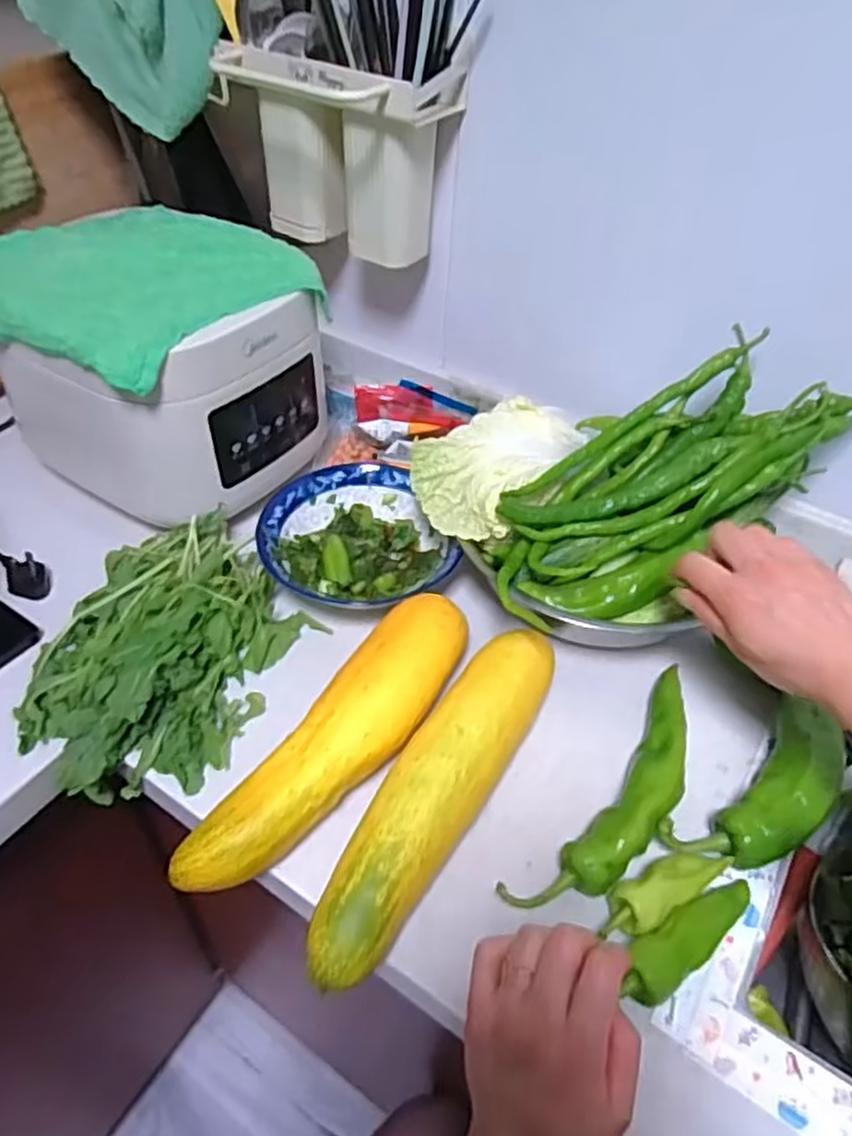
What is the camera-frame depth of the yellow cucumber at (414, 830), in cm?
48.2
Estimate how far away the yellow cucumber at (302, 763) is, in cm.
49.1
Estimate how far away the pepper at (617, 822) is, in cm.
50.0
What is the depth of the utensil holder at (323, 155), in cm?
67.7
